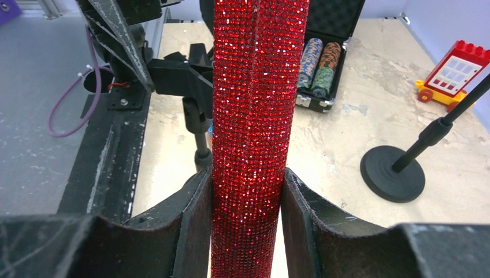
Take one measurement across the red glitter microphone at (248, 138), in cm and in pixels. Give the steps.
Actual span ≈ 3.4 cm
Edge pixels: (213, 138), (289, 139)
Apparent span = √((289 − 213)² + (139 − 138)²) = 76 px
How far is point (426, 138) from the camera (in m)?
0.355
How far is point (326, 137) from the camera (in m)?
0.496
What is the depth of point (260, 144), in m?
0.104
